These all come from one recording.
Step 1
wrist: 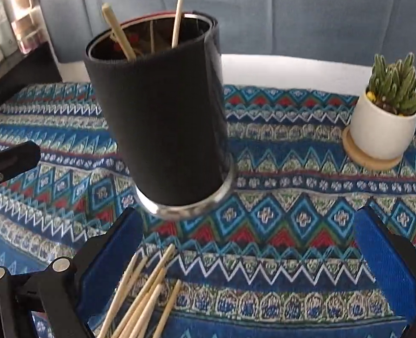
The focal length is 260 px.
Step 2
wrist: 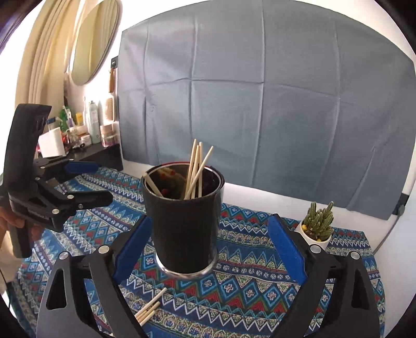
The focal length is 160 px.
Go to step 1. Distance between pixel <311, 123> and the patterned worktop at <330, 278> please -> 201 mm
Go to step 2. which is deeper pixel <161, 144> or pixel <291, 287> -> pixel <161, 144>
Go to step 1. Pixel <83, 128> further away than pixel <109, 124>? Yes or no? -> yes
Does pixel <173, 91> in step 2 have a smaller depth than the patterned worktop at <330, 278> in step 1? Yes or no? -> no
